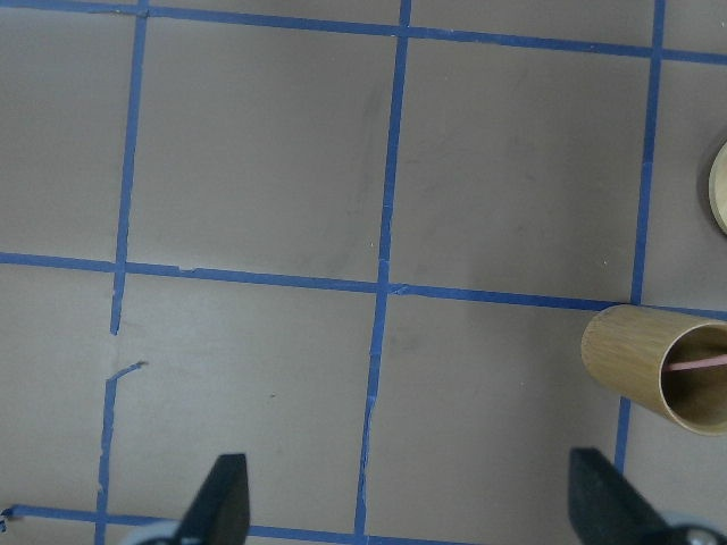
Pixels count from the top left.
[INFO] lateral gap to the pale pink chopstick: 241 millimeters right
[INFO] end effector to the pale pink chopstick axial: 250 millimeters
